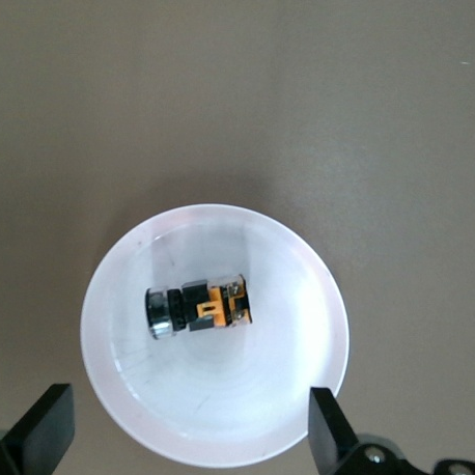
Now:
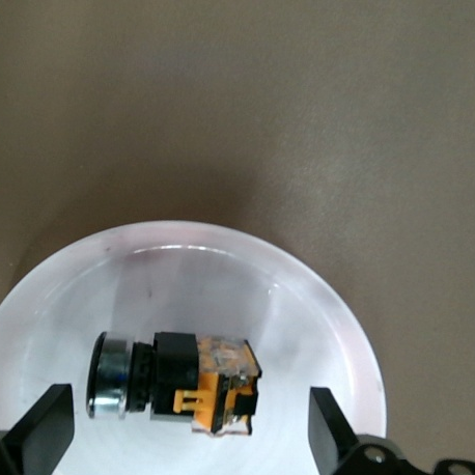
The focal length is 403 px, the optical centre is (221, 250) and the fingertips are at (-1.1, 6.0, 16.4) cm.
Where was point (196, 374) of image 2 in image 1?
[206, 291]
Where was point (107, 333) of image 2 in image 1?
[150, 289]
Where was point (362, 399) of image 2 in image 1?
[323, 288]
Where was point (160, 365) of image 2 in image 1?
[184, 294]
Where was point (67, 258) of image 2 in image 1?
[116, 255]
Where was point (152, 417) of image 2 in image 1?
[189, 327]
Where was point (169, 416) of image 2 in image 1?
[200, 326]
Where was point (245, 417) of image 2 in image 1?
[246, 312]
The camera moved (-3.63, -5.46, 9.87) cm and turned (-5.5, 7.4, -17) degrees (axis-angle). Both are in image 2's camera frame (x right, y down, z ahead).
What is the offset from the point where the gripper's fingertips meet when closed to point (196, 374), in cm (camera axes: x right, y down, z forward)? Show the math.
Same point in image 1: (206, 291)
Lens distortion: small
With the camera's turn undone = (206, 291) rotated by (5.5, -7.4, 17) degrees = (148, 239)
Shift in y = 239 - 374 = -135 px
Pixels from centre = 239 - 250 = -11 px
Depth = (focal length · move down - pixels from centre · move ahead) / shift = (403 · (-5.46) - (-11) · 9.87) / (-135) = (-2200.38 - (-108.57)) / (-135) = -2091.81 / (-135) = 15.5 cm
Right of the camera = (x - centre x) · depth / focal length = (196 - 221) · 15.5 / 403 = -1.0 cm
Down from the camera = (y - centre y) · depth / focal length = (374 - 250) · 15.5 / 403 = 4.8 cm
From the fingertips = (right, down, depth) - fingertips = (-1.0, 4.8, 15.5) - (-1.1, 6.0, 16.4) = (0.1, -1.2, -0.9) cm
Would the fingertips close on that exact spot? maybe
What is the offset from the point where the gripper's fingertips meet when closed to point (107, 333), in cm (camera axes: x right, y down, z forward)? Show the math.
Same point in image 1: (150, 289)
Lens distortion: small
With the camera's turn undone = (150, 289) rotated by (5.5, -7.4, 17) degrees = (93, 220)
Shift in y = 220 - 333 = -113 px
Pixels from centre = 220 - 250 = -30 px
Depth = (focal length · move down - pixels from centre · move ahead) / shift = (403 · (-5.46) - (-30) · 9.87) / (-113) = (-2200.38 - (-296.1)) / (-113) = -1904.28 / (-113) = 16.9 cm
Right of the camera = (x - centre x) · depth / focal length = (107 - 221) · 16.9 / 403 = -4.8 cm
Down from the camera = (y - centre y) · depth / focal length = (333 - 250) · 16.9 / 403 = 3.5 cm
From the fingertips = (right, down, depth) - fingertips = (-4.8, 3.5, 16.9) - (-1.1, 6.0, 16.4) = (-3.7, -2.5, 0.5) cm
Would the fingertips close on that exact spot? no
